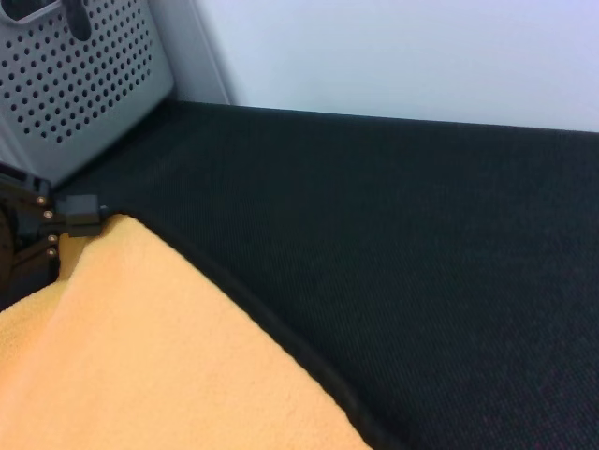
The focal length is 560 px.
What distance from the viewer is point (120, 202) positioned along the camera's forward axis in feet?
1.463

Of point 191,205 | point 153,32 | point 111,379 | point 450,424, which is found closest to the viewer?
point 450,424

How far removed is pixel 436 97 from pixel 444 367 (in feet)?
0.866

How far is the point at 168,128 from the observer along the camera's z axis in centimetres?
54.1

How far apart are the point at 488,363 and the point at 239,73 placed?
414 millimetres

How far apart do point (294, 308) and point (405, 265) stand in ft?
0.217

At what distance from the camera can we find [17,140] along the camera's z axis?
0.443 meters

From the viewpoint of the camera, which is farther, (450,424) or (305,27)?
(305,27)

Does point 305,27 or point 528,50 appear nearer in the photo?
point 528,50

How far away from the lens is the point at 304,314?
11.84 inches

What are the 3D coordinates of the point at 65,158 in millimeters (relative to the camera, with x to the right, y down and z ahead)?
(-202, -57, 481)

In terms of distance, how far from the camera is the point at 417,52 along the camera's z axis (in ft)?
1.441

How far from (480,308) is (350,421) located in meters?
0.087

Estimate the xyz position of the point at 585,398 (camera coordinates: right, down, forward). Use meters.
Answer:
(0.111, 0.069, 0.228)

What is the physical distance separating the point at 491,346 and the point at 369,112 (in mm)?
294

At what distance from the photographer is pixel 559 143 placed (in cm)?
36.5

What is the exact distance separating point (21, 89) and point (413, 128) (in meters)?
0.299

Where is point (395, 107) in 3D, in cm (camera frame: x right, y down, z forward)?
(7.7, -10.2, 48.6)

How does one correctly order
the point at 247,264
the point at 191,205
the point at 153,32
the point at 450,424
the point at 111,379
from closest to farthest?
the point at 450,424 < the point at 111,379 < the point at 247,264 < the point at 191,205 < the point at 153,32

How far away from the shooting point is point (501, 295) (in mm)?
281

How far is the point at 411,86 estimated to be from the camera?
0.462 meters

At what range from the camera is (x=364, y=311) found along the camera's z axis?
0.293m

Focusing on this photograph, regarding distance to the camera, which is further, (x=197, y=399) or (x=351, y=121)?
(x=351, y=121)
